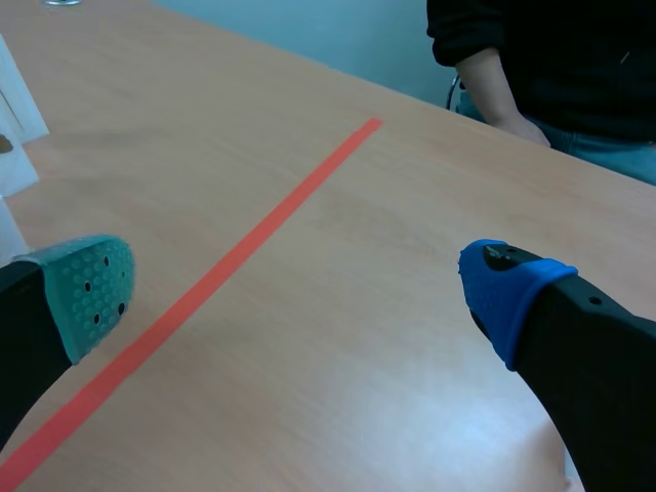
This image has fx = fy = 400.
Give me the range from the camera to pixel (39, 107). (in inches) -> The camera is 20.9 in from pixel (39, 107).
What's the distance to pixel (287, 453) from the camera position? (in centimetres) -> Looks like 28.5 cm.
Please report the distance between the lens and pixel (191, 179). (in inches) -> Close to 18.2 in.
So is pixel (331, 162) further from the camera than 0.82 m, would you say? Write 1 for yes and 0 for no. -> 0
